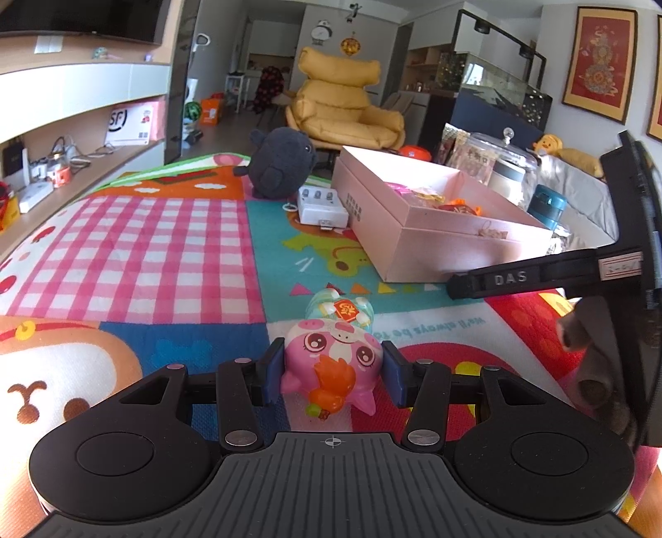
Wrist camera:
please estimate depth for the pink pig toy at (333, 370)
Give it in meters. No need to be exact. Number only. 0.12
Is the box at (413, 231) more distant from the camera than 0.11 m? Yes.
how far away is the pink pig toy at (333, 370) from the dark plush toy at (281, 164)
Give it in meters. No need to be exact. Number only. 0.24
